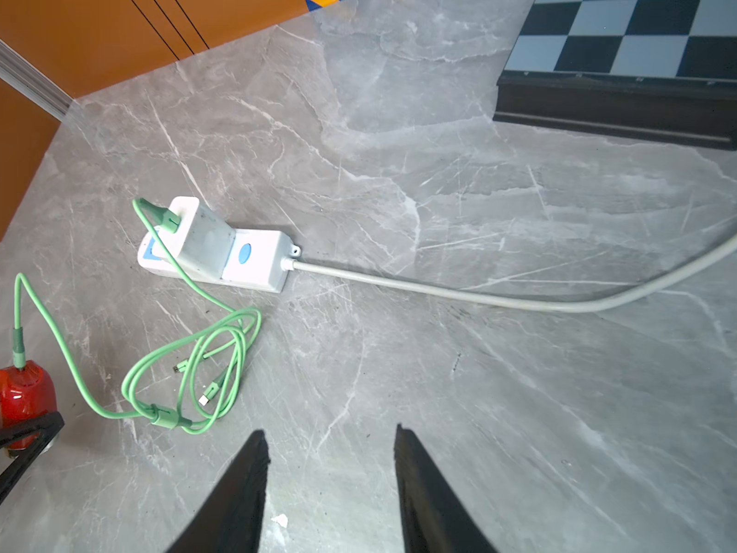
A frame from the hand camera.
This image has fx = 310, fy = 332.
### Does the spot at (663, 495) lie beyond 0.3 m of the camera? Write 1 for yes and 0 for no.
0

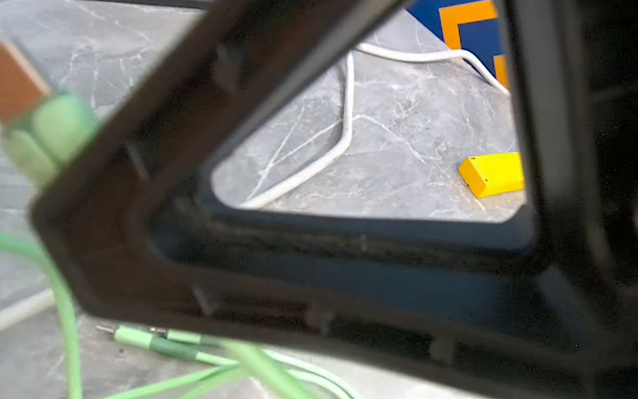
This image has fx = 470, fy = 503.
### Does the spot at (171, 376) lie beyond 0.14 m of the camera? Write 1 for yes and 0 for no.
1

